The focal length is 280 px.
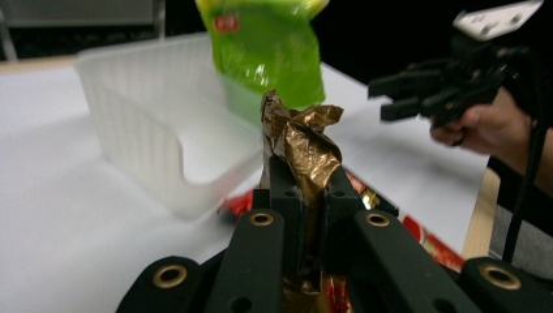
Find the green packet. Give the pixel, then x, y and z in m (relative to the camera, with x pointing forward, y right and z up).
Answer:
[271,50], at (0.314, -0.005, 0.118)

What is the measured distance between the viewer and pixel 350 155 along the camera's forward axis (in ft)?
1.25

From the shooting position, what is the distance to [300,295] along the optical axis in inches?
3.57

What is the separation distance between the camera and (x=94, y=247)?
0.21 m

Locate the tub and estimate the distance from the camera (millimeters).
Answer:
(150, 118), 190 millimeters

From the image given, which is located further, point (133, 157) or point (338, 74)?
point (338, 74)

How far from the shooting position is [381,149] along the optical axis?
0.41 m

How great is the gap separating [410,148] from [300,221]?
0.41 metres

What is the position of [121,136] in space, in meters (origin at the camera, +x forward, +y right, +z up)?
(0.228, -0.125, 0.017)

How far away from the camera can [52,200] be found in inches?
8.79

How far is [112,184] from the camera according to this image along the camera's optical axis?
24.9 cm

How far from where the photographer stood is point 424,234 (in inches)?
10.53

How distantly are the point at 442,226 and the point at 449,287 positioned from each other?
0.32 meters

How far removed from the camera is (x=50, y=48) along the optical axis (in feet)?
5.27

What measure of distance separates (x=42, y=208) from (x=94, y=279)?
0.08m

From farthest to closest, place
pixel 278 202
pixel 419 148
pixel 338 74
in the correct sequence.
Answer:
1. pixel 338 74
2. pixel 419 148
3. pixel 278 202

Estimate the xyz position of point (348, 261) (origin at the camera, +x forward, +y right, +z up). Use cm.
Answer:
(8.0, 2.1, -3.0)

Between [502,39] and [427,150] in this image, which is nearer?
[502,39]

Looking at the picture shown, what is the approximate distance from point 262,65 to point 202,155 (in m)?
0.12
